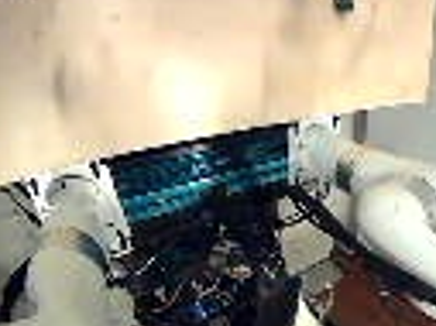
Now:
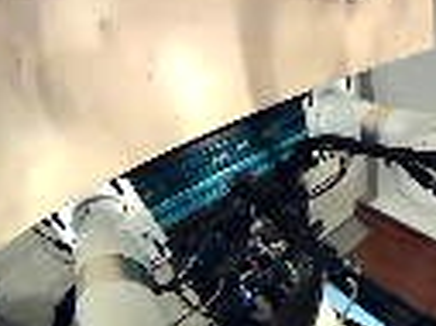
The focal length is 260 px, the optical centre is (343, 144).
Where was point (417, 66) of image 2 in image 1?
[410, 115]
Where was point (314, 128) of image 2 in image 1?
[294, 159]
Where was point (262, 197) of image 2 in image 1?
[233, 216]
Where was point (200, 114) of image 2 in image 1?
[186, 120]
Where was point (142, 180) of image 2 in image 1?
[120, 171]
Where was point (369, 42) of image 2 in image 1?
[361, 82]
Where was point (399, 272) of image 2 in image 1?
[367, 318]
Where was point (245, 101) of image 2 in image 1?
[231, 116]
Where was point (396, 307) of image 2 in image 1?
out of view
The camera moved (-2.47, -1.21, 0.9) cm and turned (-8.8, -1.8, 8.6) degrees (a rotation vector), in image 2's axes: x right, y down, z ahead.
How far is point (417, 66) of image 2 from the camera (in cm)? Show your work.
Same point in image 1: (410, 115)
Lens distortion: small
Without the rotation = (410, 115) rotated by (8.8, 1.8, -8.6) degrees = (413, 62)
Parallax in x = 413 - 417 = -4 px, too small to triangulate
Estimated depth ≈ 126.1 cm
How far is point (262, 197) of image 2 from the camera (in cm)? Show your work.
Same point in image 1: (233, 216)
Lens distortion: too large to triangulate
Estimated depth ≈ 41.2 cm
